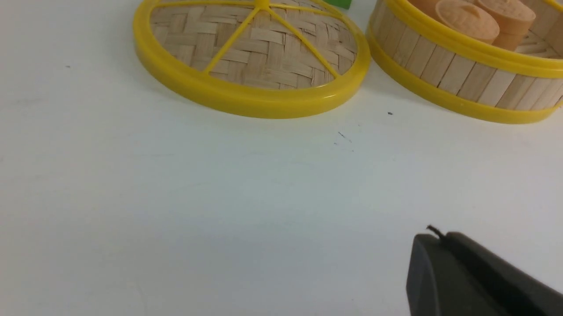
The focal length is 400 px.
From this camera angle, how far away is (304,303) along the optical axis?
0.217m

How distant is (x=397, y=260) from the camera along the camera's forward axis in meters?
0.248

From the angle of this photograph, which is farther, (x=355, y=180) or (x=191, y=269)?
(x=355, y=180)

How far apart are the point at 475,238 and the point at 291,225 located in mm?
128

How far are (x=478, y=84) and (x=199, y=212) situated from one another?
10.64 inches

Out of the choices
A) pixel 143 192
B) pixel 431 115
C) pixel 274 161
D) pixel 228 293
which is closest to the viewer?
pixel 228 293

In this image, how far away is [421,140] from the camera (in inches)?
13.34

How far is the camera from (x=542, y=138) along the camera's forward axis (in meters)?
0.374

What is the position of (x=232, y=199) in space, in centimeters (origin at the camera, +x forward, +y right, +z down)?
(25.8, -3.3, 2.4)

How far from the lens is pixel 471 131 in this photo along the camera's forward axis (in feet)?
1.187

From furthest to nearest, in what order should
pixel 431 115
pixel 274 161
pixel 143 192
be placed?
pixel 431 115 > pixel 274 161 > pixel 143 192

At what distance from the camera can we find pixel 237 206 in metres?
0.254

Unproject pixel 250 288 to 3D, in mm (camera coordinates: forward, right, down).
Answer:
(217, -18, 69)

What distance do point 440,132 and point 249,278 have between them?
22.3 centimetres

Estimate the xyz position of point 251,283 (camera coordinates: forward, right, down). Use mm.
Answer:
(219, -17, 67)

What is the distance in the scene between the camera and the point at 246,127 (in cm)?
31.0

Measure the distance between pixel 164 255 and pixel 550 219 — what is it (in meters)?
0.278

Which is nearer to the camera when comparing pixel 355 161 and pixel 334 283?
pixel 334 283

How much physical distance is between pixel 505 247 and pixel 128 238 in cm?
24.4

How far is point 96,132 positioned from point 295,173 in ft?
0.467

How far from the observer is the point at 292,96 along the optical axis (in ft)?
1.047

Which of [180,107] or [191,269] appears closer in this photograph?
[191,269]

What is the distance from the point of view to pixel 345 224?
0.854ft
